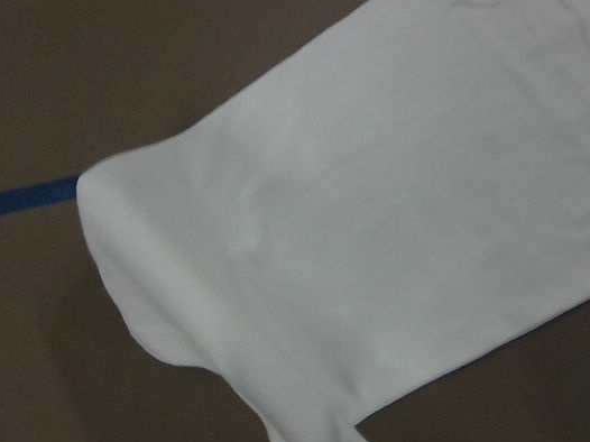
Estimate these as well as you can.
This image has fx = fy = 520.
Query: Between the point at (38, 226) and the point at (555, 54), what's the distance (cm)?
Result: 25.1
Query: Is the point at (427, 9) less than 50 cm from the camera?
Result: yes
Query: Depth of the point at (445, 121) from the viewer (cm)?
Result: 24.5
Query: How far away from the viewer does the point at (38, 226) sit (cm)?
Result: 21.7
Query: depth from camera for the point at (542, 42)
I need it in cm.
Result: 25.6
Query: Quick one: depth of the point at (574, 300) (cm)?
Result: 24.0
